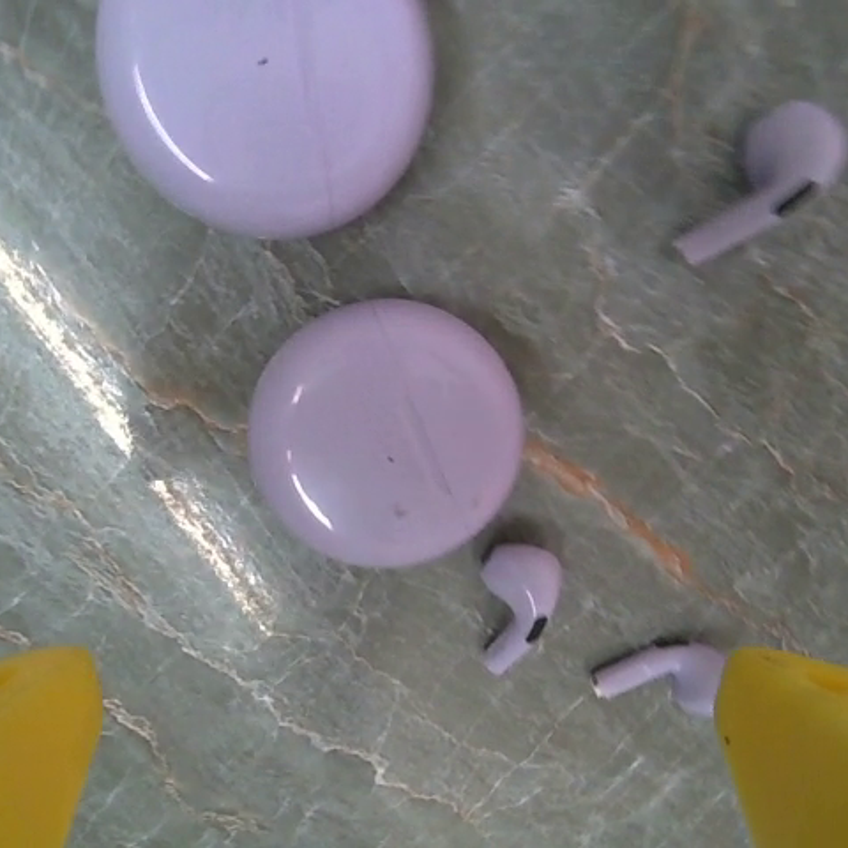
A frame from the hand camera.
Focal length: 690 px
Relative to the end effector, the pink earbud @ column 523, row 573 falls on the right.
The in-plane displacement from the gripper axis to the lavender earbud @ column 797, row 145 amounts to 2.6 inches to the right and 2.5 inches up.
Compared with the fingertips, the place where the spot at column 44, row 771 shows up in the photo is lower.
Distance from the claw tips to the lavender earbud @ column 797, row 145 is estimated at 4.3 inches.
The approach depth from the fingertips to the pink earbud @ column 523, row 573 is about 1.7 inches.
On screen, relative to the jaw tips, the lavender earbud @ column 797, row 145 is higher.
